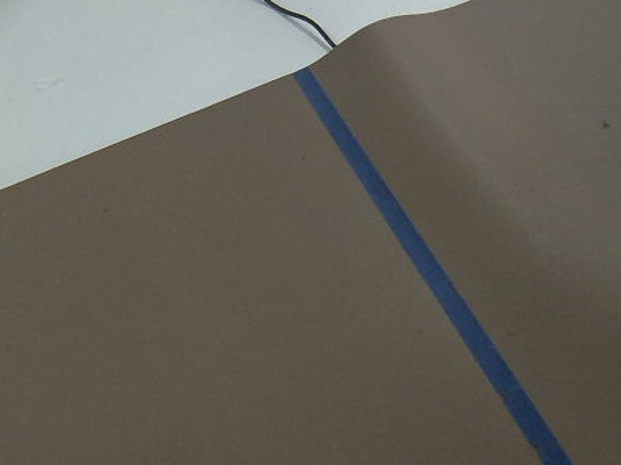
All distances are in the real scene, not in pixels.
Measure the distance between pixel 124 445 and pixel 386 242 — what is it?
0.489ft

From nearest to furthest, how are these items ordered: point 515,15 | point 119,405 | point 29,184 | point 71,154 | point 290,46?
point 119,405
point 29,184
point 515,15
point 71,154
point 290,46

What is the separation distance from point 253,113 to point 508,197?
5.72 inches

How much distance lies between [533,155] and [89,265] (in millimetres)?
229

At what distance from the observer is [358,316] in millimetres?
286

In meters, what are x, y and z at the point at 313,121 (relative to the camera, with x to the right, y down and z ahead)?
(0.002, -0.061, 0.350)

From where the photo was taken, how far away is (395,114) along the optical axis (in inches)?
13.59

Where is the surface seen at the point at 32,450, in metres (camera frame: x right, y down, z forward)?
(-0.120, 0.095, 0.269)

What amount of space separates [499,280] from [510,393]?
5.3 centimetres

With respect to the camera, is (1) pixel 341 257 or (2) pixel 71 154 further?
(2) pixel 71 154

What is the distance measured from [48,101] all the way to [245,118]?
0.836 feet

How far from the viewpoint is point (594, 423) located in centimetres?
24.9

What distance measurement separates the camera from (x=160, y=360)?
0.934 ft

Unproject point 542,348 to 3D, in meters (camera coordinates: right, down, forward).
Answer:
(0.099, 0.049, 0.268)

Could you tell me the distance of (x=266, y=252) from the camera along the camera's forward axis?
30.9 cm

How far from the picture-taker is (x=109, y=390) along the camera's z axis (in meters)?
0.280

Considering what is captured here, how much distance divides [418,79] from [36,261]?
22.6 cm

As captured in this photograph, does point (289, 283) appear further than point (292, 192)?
No

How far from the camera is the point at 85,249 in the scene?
0.321 metres

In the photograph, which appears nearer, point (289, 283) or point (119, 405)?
point (119, 405)

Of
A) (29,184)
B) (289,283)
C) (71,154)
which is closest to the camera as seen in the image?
(289,283)

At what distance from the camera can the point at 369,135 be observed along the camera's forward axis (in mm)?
340

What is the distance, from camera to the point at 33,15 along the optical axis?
0.591 m
